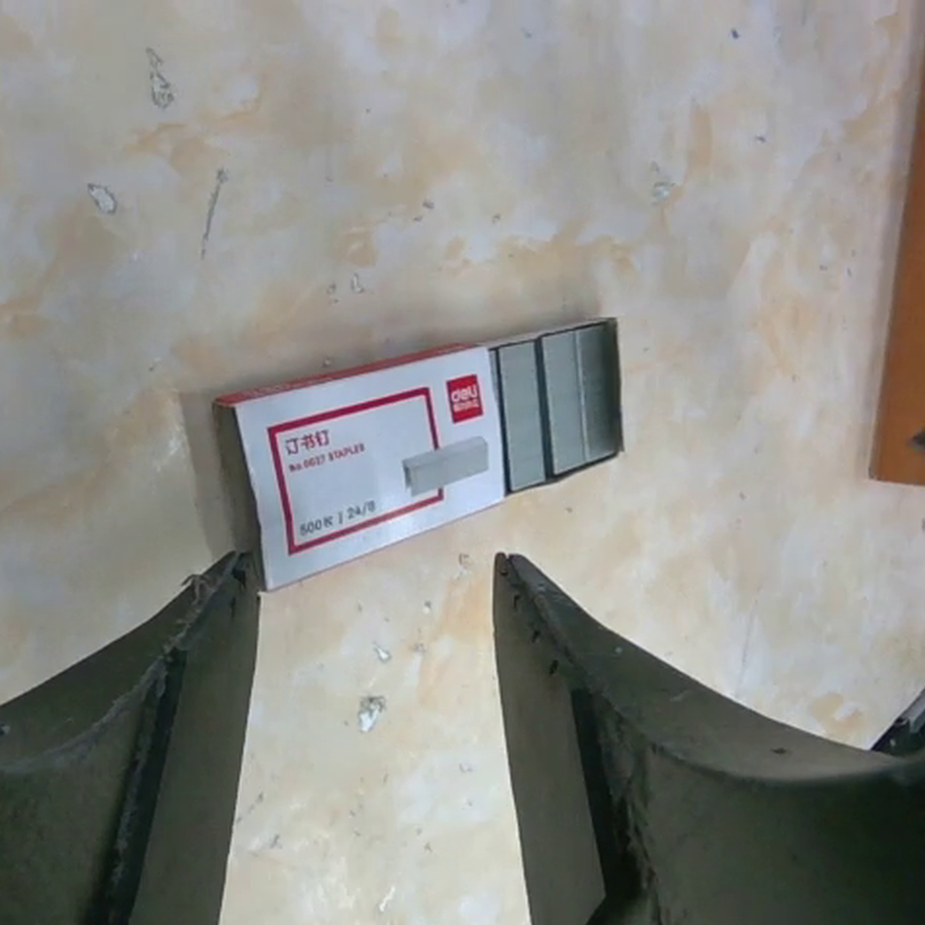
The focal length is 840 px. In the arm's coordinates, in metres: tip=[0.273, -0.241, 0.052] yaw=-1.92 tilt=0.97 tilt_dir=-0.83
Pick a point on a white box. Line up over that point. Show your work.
White box: pixel (363, 446)
Where the gripper would land: (298, 556)
Offset right in the image: about 0.016 m
Offset up in the image: about 0.022 m
Image right, in the arm's axes = (cos(yaw), sin(yaw)) = (cos(-1.92), sin(-1.92)) = (-0.342, -0.940)
Image up, in the arm's axes = (-sin(yaw), cos(yaw)) = (0.940, -0.342)
Move = offset right * image right + offset up * image up = 0.016 * (-0.342, -0.940) + 0.022 * (0.940, -0.342) = (0.015, -0.023) m
Goal = tip + move = (0.273, -0.241) + (0.015, -0.023) = (0.288, -0.264) m
Distance to move = sqrt(0.015^2 + (-0.023)^2) = 0.027 m
Lined up to begin with (within 0.02 m)? 0.027 >= 0.02, so no
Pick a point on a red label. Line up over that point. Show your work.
Red label: pixel (460, 388)
Where the gripper would land: (298, 556)
Offset right in the image: about 0.043 m
Offset up in the image: about 0.035 m
Image right, in the arm's axes = (cos(yaw), sin(yaw)) = (cos(-1.92), sin(-1.92)) = (-0.342, -0.940)
Image up, in the arm's axes = (-sin(yaw), cos(yaw)) = (0.940, -0.342)
Move = offset right * image right + offset up * image up = 0.043 * (-0.342, -0.940) + 0.035 * (0.940, -0.342) = (0.018, -0.052) m
Goal = tip + move = (0.273, -0.241) + (0.018, -0.052) = (0.291, -0.293) m
Distance to move = sqrt(0.018^2 + (-0.052)^2) = 0.055 m
Lined up to begin with (within 0.02 m)? 0.055 >= 0.02, so no
